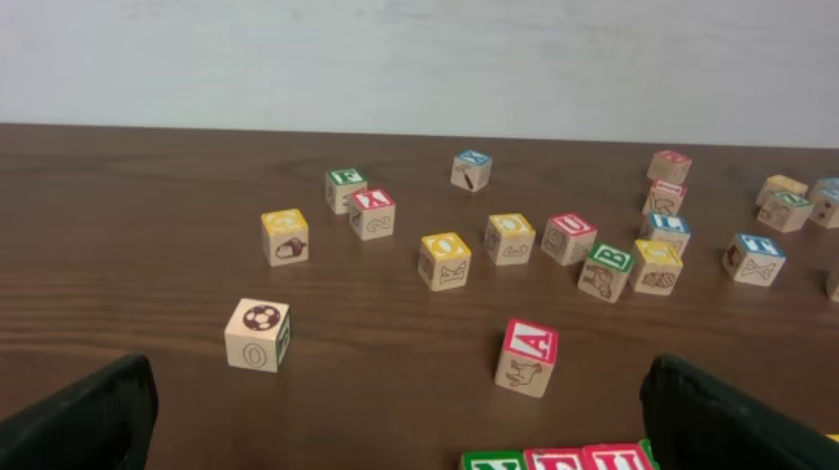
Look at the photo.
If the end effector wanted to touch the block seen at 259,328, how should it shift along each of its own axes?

Using the gripper's own axes, the move from the fingertips to the block seen at 259,328 is 0.078 meters to the left, 0.117 meters down and 0.156 meters forward.

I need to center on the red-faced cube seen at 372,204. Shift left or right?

I'm going with left.

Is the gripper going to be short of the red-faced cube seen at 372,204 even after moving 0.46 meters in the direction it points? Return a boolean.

false

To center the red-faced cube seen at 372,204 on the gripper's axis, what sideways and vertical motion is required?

You'd move 0.019 meters to the left and 0.110 meters down.

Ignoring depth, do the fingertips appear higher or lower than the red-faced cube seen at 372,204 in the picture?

In the picture, the fingertips appear lower than the red-faced cube seen at 372,204.

